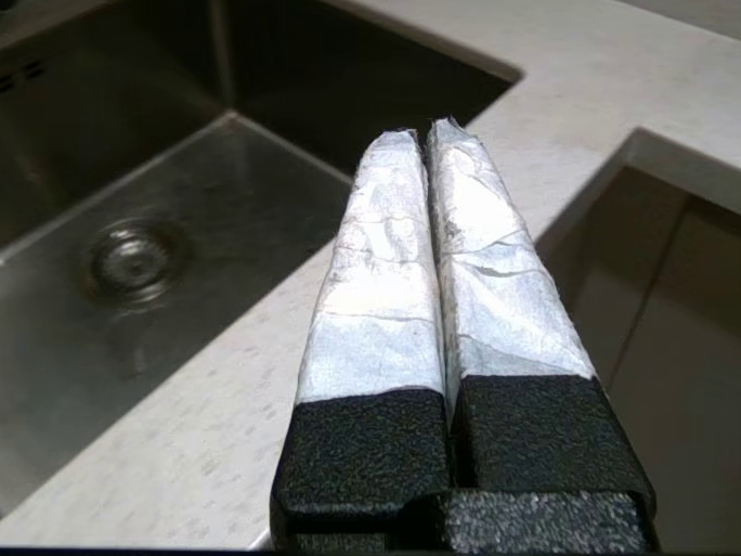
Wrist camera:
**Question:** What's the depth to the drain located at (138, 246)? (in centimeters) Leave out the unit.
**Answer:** 75.0

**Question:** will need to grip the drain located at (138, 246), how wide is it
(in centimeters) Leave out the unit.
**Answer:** 9.9

